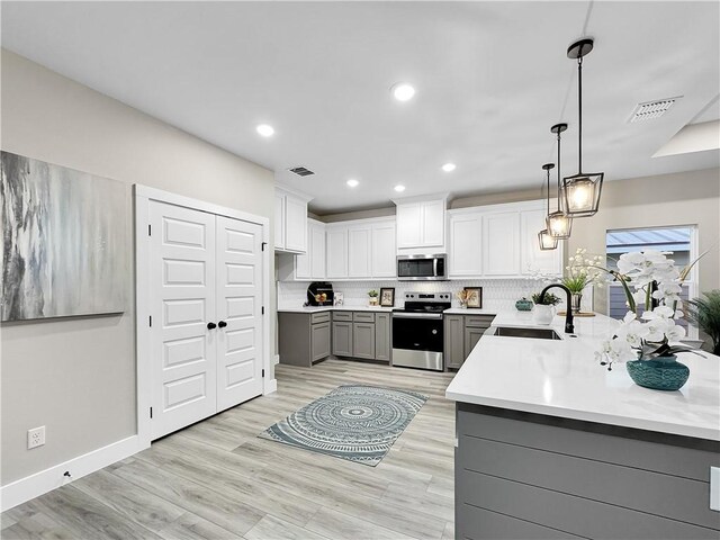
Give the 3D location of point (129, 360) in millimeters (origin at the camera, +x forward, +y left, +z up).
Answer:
(2555, 1800, -708)

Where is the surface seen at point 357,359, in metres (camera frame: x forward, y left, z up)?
(5.56, 0.05, -1.52)

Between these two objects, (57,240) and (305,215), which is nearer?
(57,240)

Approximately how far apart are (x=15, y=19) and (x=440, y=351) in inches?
199

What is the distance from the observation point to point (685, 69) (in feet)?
6.86

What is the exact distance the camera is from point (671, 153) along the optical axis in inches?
139

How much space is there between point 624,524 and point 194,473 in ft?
8.06

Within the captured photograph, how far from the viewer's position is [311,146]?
335 cm

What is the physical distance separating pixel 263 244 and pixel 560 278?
3981mm

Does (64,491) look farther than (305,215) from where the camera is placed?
No

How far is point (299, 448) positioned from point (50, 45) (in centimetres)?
316

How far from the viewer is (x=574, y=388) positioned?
1.25 m

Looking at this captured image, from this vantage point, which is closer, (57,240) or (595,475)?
(595,475)

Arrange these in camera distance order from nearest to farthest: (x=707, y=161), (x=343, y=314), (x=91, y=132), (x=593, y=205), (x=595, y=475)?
(x=595, y=475)
(x=593, y=205)
(x=91, y=132)
(x=707, y=161)
(x=343, y=314)

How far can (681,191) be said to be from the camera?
412cm

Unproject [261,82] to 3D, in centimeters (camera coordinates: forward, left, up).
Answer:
(228, 69, 131)

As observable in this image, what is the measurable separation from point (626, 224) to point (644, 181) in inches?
22.9

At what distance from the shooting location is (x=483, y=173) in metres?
4.20

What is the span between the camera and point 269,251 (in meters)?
3.97

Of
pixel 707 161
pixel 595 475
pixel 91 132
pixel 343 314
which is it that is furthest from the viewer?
pixel 343 314

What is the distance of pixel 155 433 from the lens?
107 inches

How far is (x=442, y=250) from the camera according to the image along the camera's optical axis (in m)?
5.14

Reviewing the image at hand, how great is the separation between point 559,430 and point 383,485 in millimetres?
1474
